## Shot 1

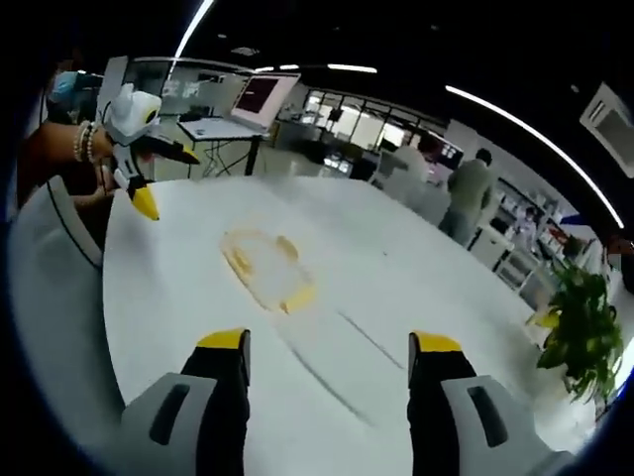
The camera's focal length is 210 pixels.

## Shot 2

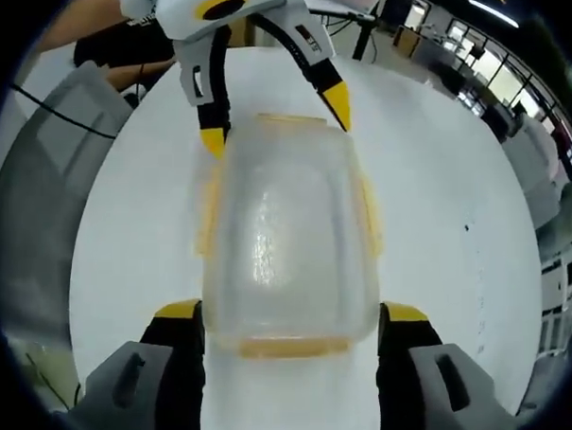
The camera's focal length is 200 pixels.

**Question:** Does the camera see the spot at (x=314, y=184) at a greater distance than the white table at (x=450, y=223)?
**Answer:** nope

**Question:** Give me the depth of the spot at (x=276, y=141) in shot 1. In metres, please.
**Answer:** about 4.61 metres

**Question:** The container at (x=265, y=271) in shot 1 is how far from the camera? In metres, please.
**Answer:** about 0.34 metres

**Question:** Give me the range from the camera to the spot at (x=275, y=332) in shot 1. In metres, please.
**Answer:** about 0.25 metres

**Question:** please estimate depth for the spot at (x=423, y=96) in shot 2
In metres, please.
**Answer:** about 0.39 metres

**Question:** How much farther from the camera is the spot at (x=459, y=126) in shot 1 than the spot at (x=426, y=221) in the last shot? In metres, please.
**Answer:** 3.55 metres

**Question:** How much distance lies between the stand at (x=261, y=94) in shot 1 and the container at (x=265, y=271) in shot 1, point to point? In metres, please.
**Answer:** about 0.70 metres

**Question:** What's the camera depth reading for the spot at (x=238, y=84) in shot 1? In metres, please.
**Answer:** about 3.65 metres

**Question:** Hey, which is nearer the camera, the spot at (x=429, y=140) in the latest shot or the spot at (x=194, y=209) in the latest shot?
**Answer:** the spot at (x=194, y=209) in the latest shot

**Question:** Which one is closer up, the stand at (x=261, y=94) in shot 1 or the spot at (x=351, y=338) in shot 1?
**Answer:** the spot at (x=351, y=338) in shot 1

